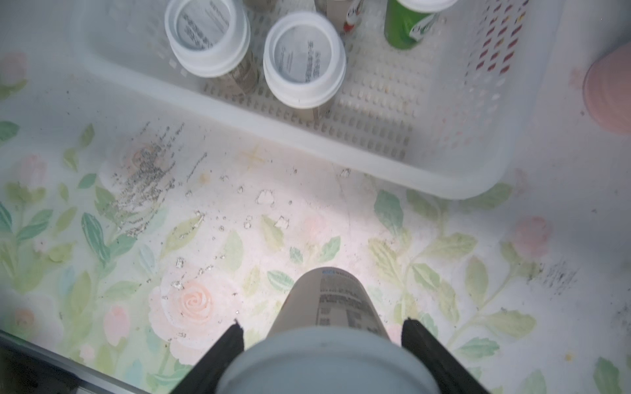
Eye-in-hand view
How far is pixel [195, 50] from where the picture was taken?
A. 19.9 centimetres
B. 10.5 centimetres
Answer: A
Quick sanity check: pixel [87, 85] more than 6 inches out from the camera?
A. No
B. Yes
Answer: B
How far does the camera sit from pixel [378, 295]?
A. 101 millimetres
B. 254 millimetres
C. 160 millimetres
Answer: B
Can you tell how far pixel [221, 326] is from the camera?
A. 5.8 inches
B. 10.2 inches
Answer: B
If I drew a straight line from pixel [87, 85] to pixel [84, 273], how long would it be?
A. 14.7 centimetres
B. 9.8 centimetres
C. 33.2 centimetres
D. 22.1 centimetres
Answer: D
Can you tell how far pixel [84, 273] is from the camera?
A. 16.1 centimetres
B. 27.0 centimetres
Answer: B
